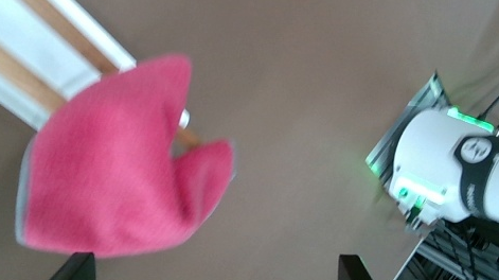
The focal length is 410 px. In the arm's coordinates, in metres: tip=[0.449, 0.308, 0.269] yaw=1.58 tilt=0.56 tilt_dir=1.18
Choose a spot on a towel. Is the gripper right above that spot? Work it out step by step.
Towel: pixel (116, 175)
Where the gripper would land: (138, 162)
Gap right in the image ≈ -0.014 m
Gap up in the image ≈ -0.007 m
Image right, in the arm's axes = (cos(yaw), sin(yaw)) = (cos(1.58), sin(1.58)) = (-0.009, 1.000)
Image up, in the arm's axes = (-sin(yaw), cos(yaw)) = (-1.000, -0.009)
Move = gap right × image right + gap up × image up = -0.014 × (-0.009, 1.000) + (-0.007) × (-1.000, -0.009) = (0.007, -0.014) m
New position = tip + move = (0.449, 0.308) + (0.007, -0.014) = (0.456, 0.294) m
Length of the move = √(0.007² + (-0.014)²) = 0.016 m
Lined up (within 0.02 m)? 0.016 < 0.02, so yes
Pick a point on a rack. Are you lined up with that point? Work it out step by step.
Rack: pixel (13, 28)
Where the gripper would land: (138, 162)
Gap right in the image ≈ -0.053 m
Gap up in the image ≈ 0.074 m
Image right, in the arm's axes = (cos(yaw), sin(yaw)) = (cos(1.58), sin(1.58)) = (-0.009, 1.000)
Image up, in the arm's axes = (-sin(yaw), cos(yaw)) = (-1.000, -0.009)
Move = gap right × image right + gap up × image up = -0.053 × (-0.009, 1.000) + 0.074 × (-1.000, -0.009) = (-0.074, -0.054) m
New position = tip + move = (0.449, 0.308) + (-0.074, -0.054) = (0.375, 0.254) m
Length of the move = √((-0.074)² + (-0.054)²) = 0.092 m
Lined up (within 0.02 m)? 0.092 ≥ 0.02, so no
